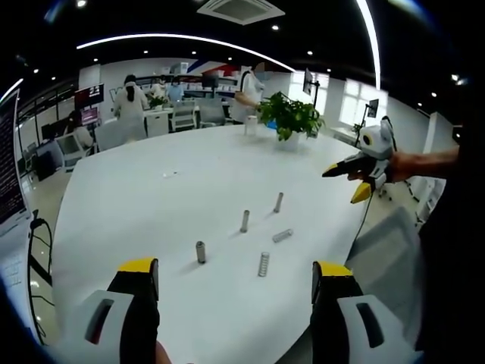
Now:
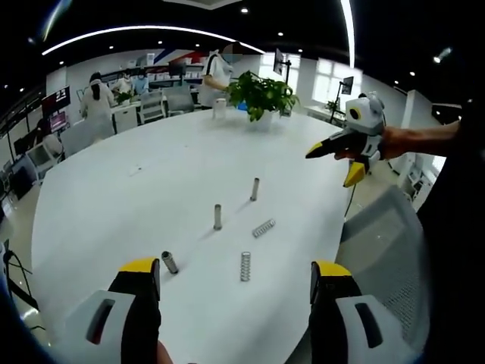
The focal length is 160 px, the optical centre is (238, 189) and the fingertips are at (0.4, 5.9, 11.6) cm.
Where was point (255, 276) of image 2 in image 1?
[271, 274]
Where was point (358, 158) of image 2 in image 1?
[366, 179]
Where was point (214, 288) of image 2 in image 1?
[234, 279]
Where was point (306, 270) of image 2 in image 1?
[309, 271]
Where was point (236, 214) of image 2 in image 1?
[261, 222]
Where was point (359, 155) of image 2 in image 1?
[367, 177]
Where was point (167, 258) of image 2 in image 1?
[200, 247]
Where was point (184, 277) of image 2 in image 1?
[209, 267]
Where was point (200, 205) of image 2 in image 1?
[227, 212]
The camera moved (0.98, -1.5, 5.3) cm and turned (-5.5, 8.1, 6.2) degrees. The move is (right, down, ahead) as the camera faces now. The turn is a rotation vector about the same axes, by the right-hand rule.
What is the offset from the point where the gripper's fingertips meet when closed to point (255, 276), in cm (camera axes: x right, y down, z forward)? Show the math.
In image 1: (271, 274)
Lens distortion: noticeable, but triangulation still works here
Corrected for the turn = (271, 274) rotated by (5.5, -8.1, -6.2) degrees = (255, 251)
Parallax in y = 251 - 276 = -25 px
Pixels from centre = 251 - 189 = 62 px
Depth = (focal length * move down - pixels from centre * move ahead) / parallax = (160 * (-1.5) - 62 * 5.3) / (-25) = (-240 - 328.6) / (-25) = -568.6 / (-25) = 22.7 cm
Right of the camera ≈ 2.7 cm
Down from the camera ≈ 13.8 cm
Offset = (right, down, depth) - fingertips = (2.7, 13.8, 22.7) - (0.4, 5.9, 11.6) = (2.3, 7.9, 11.1) cm
Would closing now pinch that exact spot? no
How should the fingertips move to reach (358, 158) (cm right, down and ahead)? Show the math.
In image 1: (366, 179)
Lens distortion: too large to triangulate
Estimated depth ≈ 20.8 cm
Right of the camera ≈ 20.0 cm
Down from the camera ≈ -5.0 cm
Offset = (right, down, depth) - fingertips = (20.0, -5.0, 20.8) - (0.4, 5.9, 11.6) = (19.6, -10.9, 9.2) cm
Would closing now pinch that exact spot? no
